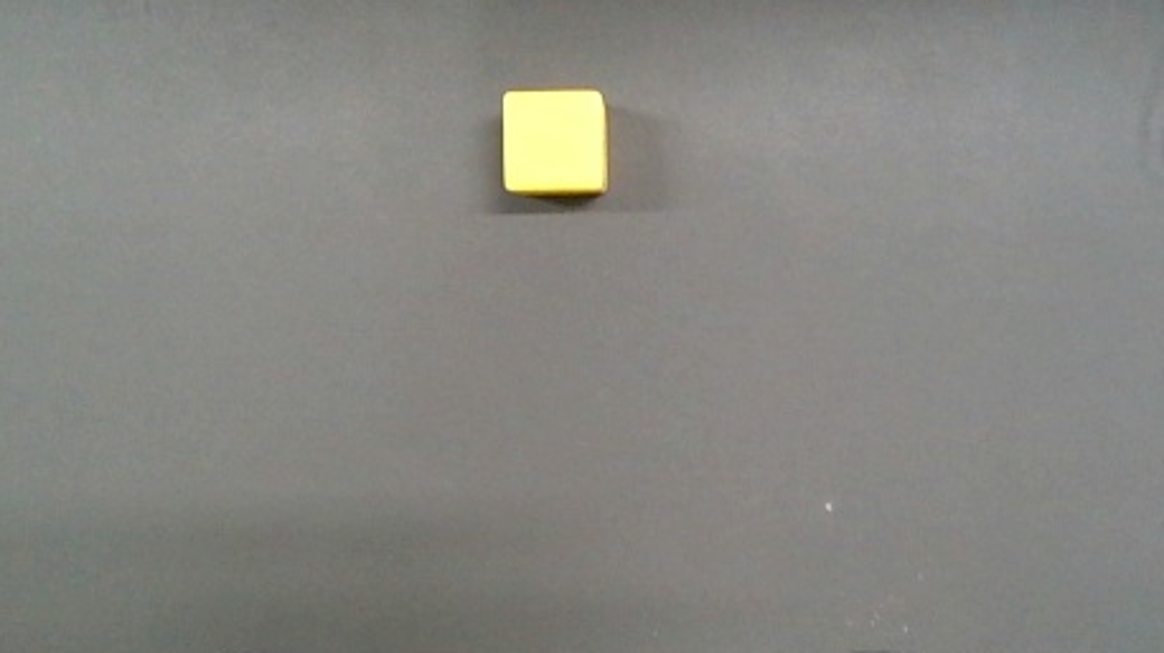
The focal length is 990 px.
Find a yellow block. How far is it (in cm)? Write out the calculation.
Pixel: (552, 128)
Opposite edges: (504, 142), (606, 142)
Span in pixels = 606 - 504 = 102 px
Real span ≈ 5.1 cm
Distance = focal length × real span / span in pixels = 990 × 5.1 / 102 = 49.5 cm
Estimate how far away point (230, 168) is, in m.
0.555
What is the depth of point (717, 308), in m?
0.553
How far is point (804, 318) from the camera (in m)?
0.552
